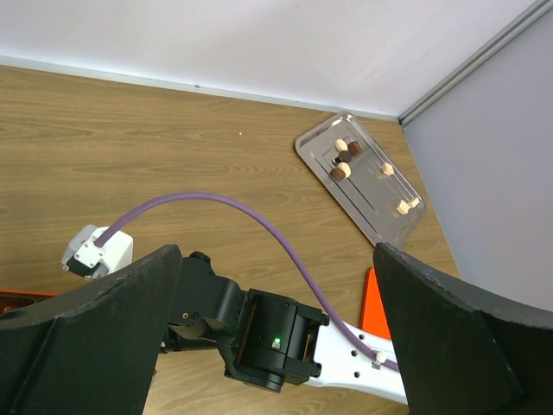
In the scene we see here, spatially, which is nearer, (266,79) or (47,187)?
(47,187)

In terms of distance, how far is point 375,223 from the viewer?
31.60 inches

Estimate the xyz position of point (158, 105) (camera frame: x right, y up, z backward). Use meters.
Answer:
(-0.237, 0.204, -0.658)

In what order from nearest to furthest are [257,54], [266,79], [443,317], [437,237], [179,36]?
[443,317] → [179,36] → [257,54] → [266,79] → [437,237]

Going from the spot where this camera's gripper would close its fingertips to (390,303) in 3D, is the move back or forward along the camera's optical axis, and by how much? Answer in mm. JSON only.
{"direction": "back", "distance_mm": 23}

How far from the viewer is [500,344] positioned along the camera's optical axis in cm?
6.3

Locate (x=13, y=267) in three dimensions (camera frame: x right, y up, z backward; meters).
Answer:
(-0.357, -0.077, -0.448)

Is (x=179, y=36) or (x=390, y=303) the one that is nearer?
(x=390, y=303)

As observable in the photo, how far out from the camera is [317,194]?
0.76 m

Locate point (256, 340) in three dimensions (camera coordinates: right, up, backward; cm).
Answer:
(-2.1, -11.9, -30.9)

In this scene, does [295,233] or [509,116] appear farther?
[509,116]

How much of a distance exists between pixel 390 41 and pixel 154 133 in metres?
0.55

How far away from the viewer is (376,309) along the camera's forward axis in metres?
0.69

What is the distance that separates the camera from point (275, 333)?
31.0cm

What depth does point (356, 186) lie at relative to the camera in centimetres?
82.5

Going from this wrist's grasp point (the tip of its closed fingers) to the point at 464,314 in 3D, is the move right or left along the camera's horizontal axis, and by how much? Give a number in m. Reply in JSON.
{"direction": "right", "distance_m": 0.044}

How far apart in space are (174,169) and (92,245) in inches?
13.75

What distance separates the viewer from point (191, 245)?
0.58 m

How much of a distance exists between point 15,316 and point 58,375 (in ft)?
0.05

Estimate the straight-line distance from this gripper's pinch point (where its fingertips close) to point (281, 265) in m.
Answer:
0.50

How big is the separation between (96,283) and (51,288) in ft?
1.48

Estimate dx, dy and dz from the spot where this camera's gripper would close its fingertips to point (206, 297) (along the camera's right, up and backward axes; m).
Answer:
(-0.056, -0.052, -0.118)

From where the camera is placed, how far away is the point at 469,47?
0.84 m

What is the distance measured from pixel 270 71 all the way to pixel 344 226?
1.253 ft

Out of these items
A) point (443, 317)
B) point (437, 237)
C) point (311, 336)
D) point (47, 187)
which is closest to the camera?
point (443, 317)

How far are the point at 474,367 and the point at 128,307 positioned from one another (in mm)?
92

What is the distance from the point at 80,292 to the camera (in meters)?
0.09
